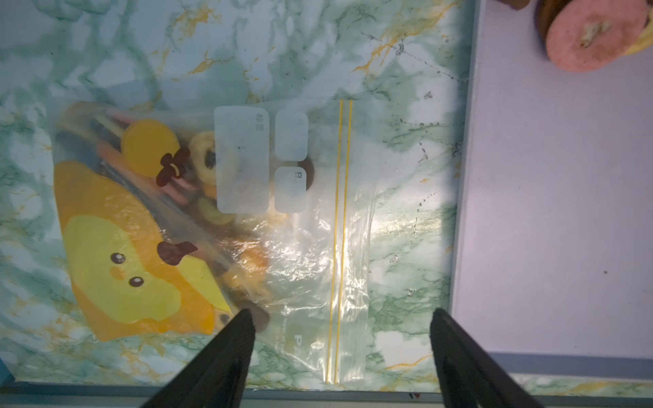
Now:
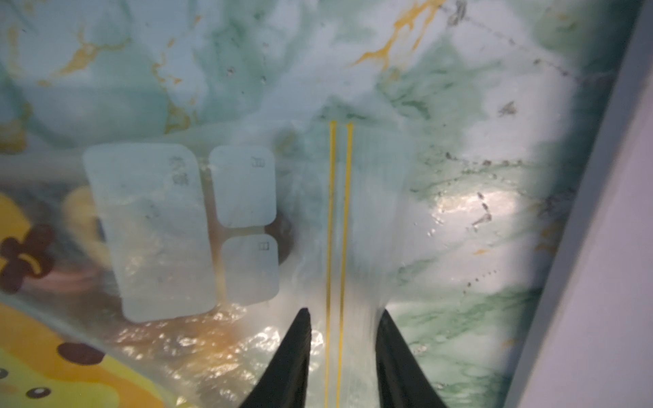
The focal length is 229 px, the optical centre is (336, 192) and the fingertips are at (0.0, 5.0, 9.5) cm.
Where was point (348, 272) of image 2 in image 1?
[348, 199]
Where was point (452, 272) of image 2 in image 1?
[409, 195]
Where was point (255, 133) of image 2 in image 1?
[299, 105]
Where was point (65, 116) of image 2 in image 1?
[183, 98]
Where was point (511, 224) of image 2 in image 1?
[439, 161]
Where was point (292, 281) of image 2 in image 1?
[313, 202]
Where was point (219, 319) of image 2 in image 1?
[266, 224]
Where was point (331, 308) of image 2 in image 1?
[337, 225]
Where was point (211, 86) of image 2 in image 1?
[275, 82]
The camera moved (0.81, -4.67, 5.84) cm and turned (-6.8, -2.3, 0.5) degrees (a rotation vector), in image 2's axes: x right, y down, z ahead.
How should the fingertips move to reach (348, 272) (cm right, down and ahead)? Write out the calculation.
Match in image 1: (348, 199)
Lens distortion: small
Without the rotation = (348, 199) rotated by (6.8, 2.3, -0.5) degrees = (357, 172)
Shift in y = 172 - 272 = -100 px
Pixels from centre = 172 - 192 = -20 px
Depth = (focal length * move down - pixels from centre * move ahead) / shift = (229 * (-4.67) - (-20) * 5.84) / (-100) = (-1069.43 - (-116.8)) / (-100) = -952.63 / (-100) = 9.5 cm
Right of the camera = (x - centre x) * depth / focal length = (348 - 336) * 9.5 / 229 = 0.5 cm
Down from the camera = (y - centre y) * depth / focal length = (272 - 192) * 9.5 / 229 = 3.3 cm
From the fingertips = (right, down, depth) - fingertips = (0.5, 3.3, 9.5) - (0.0, 5.0, 9.5) = (0.5, -1.7, 0.0) cm
Is that point where the fingertips would close? maybe
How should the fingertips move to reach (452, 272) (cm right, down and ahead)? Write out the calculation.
Match in image 1: (409, 195)
Lens distortion: small
Without the rotation = (409, 195) rotated by (6.8, 2.3, -0.5) degrees = (420, 167)
Shift in y = 167 - 272 = -105 px
Pixels from centre = 167 - 192 = -25 px
Depth = (focal length * move down - pixels from centre * move ahead) / shift = (229 * (-4.67) - (-25) * 5.84) / (-105) = (-1069.43 - (-146)) / (-105) = -923.43 / (-105) = 8.8 cm
Right of the camera ≈ 4.4 cm
Down from the camera ≈ 2.9 cm
From the fingertips = (right, down, depth) - fingertips = (4.4, 2.9, 8.8) - (0.0, 5.0, 9.5) = (4.4, -2.1, -0.7) cm
Is that point where the fingertips would close? no
